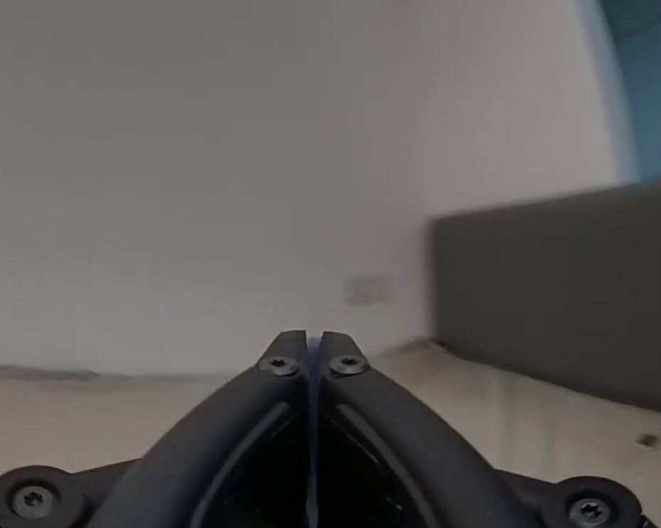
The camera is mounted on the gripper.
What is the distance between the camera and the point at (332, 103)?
143.4 cm
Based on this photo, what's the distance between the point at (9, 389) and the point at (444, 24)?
198.6 cm
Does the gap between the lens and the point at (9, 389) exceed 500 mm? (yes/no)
yes
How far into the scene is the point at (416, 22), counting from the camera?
149.2 cm
